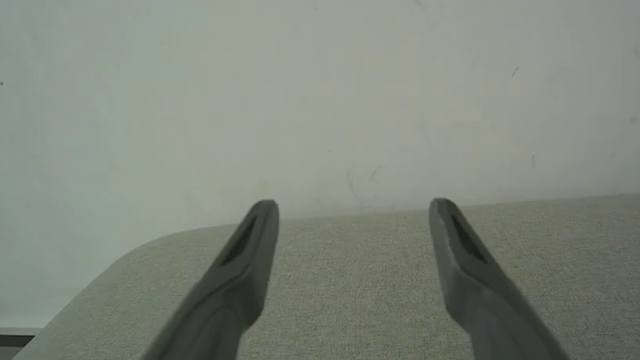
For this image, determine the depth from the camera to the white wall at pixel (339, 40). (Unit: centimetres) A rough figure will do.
about 49 centimetres

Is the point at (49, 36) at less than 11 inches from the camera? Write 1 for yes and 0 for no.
0

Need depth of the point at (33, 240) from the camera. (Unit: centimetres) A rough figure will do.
about 80 centimetres

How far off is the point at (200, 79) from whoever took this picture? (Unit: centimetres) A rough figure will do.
about 56 centimetres

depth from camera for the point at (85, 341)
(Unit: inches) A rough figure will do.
about 14 inches

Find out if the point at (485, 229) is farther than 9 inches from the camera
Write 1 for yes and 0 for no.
1

